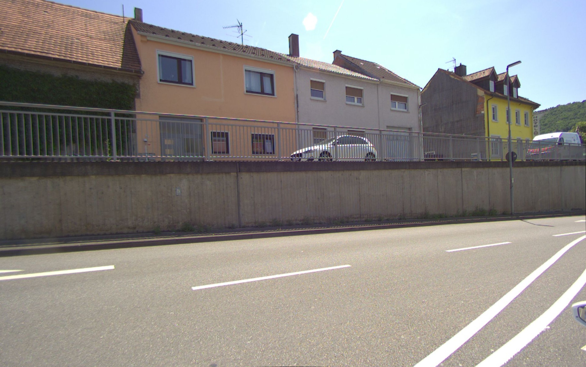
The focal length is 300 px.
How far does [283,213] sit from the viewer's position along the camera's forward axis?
33.8 feet

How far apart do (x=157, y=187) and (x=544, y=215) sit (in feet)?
66.0

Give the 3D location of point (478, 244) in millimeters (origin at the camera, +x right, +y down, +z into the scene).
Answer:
(4910, 1502, 8039)

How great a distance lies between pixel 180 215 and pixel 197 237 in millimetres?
1304

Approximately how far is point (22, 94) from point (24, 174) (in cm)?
752

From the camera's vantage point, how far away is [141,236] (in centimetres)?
762

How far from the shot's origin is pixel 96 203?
7.57 metres

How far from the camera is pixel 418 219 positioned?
12787 mm

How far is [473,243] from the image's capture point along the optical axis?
26.5ft

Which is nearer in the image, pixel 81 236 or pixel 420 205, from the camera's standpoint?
pixel 81 236

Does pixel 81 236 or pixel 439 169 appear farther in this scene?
pixel 439 169

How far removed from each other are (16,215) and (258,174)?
237 inches

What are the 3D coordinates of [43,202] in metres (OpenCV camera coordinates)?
(-5.91, 0.38, 7.05)

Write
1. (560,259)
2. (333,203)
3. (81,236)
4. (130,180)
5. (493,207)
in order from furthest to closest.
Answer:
(493,207)
(333,203)
(130,180)
(81,236)
(560,259)

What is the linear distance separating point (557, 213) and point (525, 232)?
11925mm

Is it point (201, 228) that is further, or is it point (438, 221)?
point (438, 221)

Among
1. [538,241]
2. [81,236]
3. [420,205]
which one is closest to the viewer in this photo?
[81,236]

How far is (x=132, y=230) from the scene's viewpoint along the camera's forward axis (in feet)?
26.2

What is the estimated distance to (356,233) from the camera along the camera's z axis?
9397mm

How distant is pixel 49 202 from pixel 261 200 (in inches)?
215

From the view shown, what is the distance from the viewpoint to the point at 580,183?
23867mm

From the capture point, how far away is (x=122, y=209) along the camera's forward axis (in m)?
7.87

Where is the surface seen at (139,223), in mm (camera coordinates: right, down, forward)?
(-4168, 964, 8049)
